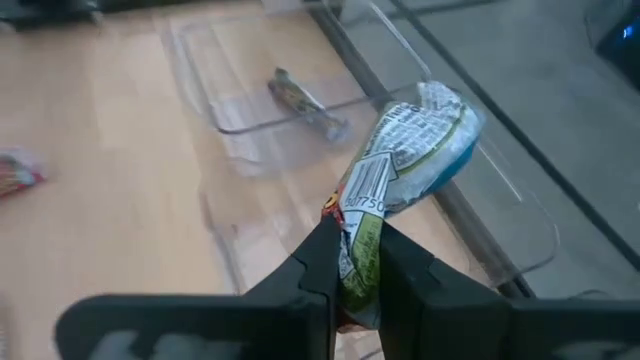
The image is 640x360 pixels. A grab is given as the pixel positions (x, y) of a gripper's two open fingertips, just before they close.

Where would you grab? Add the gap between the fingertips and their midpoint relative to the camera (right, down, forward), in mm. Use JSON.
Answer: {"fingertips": [[278, 111], [307, 86]], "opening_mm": 63, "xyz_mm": [-34, -107, 428]}

